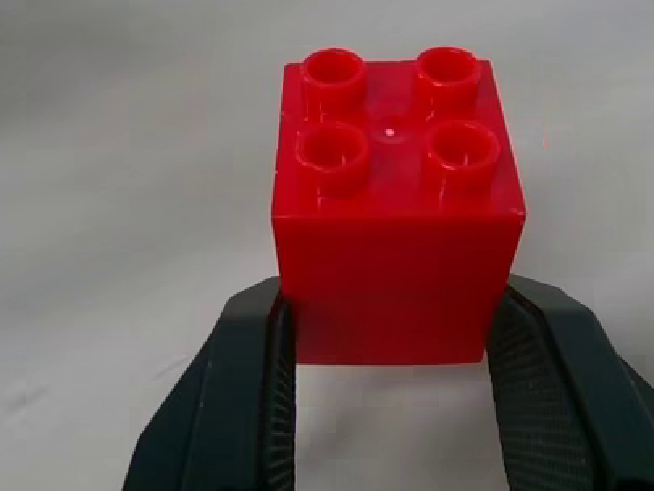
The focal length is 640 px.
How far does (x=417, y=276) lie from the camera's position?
0.084 metres

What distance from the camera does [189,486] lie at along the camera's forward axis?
60 mm

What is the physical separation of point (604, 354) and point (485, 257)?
0.72 inches

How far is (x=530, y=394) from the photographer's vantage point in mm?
76

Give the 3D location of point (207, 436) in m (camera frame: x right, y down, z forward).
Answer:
(-0.012, 0.019, 0.064)

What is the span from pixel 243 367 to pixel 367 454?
2.5cm

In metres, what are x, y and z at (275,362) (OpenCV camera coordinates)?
(-0.006, 0.014, 0.075)

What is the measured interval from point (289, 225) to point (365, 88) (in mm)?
23

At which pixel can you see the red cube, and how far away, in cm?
(398, 222), 7.6 cm

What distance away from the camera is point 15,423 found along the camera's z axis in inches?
4.92

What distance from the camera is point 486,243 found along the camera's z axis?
7.9 centimetres

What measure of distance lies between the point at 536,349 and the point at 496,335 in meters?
0.015

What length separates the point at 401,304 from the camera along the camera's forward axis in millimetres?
88

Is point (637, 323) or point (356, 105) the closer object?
point (356, 105)

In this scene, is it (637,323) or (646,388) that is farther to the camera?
(637,323)

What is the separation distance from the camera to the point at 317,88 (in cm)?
8.3

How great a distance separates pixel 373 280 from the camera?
84mm
